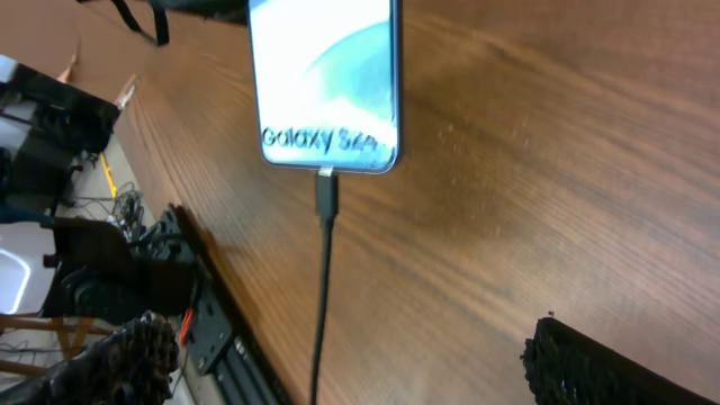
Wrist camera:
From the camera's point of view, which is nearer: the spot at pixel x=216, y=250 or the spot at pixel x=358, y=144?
spot at pixel x=358, y=144

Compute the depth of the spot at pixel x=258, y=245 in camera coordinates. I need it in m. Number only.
0.415

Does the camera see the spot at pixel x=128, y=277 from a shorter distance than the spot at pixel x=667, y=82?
No.

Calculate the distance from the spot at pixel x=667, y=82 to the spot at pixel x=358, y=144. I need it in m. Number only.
0.219

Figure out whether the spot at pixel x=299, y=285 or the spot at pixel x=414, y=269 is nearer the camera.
spot at pixel x=414, y=269

